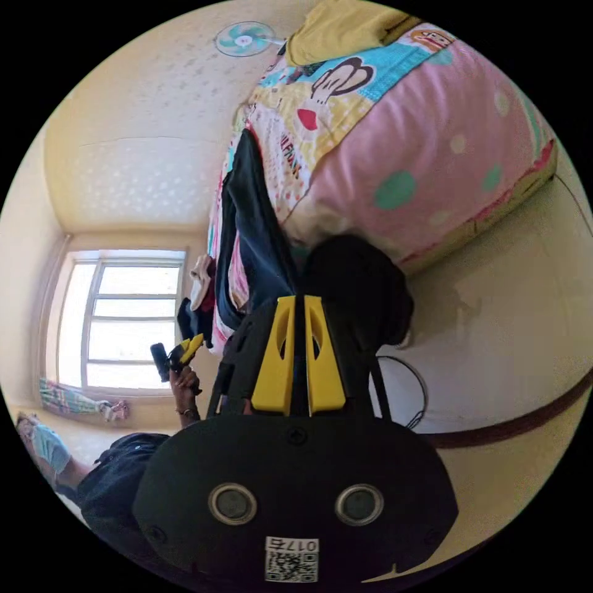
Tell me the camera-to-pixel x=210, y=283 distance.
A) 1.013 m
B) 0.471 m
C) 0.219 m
A) 1.013 m

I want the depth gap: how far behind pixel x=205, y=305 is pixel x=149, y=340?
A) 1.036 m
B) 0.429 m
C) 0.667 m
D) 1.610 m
C) 0.667 m

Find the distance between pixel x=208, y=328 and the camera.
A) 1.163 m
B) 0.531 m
A) 1.163 m

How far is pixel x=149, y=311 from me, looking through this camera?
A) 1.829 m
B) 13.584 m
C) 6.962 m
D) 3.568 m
A) 1.829 m

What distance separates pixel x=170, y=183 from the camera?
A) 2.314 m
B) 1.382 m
B) 1.382 m

